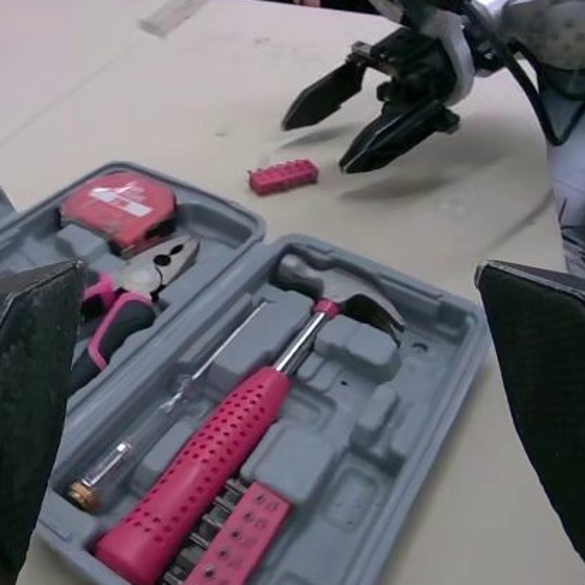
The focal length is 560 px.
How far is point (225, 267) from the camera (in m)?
0.279
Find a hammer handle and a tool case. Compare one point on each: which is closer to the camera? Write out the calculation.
Hammer handle: pixel (142, 544), depth ≈ 18.2 cm
Tool case: pixel (352, 445), depth ≈ 22.6 cm
Compare the depths: 18.2 < 22.6
Closer to the camera: hammer handle
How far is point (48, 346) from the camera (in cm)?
8.0
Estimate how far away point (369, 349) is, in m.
0.247
